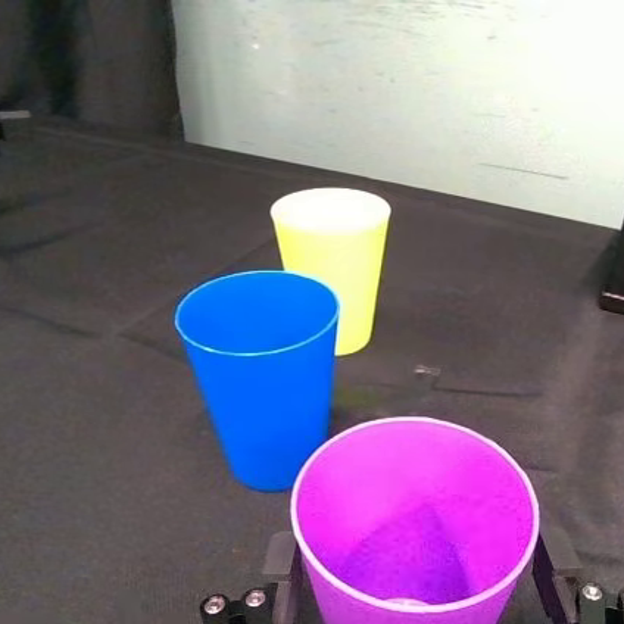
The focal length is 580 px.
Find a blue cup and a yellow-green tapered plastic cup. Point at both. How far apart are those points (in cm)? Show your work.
Blue cup: at (255, 330), depth ≈ 26.3 cm
Yellow-green tapered plastic cup: at (331, 231), depth ≈ 28.7 cm
Difference in the image plane ≈ 6.0 cm
Depth difference = 28.7 - 26.3 = 2.4 cm
Straight-line distance = √(difference in the image plane² + depth difference²) = √(6.0² + 2.4²) = 6.5 cm
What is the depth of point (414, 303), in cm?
39.5
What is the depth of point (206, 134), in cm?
103.6
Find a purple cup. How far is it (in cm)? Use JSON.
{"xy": [415, 514], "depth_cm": 18.5}
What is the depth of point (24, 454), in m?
0.273
